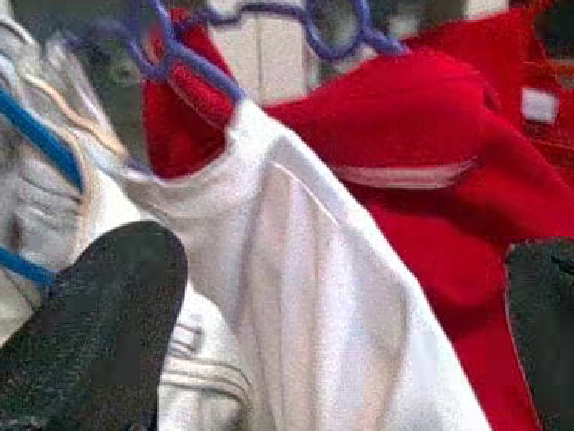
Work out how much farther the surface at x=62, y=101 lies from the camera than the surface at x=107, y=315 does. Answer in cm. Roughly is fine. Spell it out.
Nineteen centimetres.
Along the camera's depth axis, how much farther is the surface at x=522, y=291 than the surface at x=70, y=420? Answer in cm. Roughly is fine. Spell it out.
Four centimetres.
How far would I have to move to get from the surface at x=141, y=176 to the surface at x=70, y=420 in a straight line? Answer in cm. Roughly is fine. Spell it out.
Twenty-five centimetres.
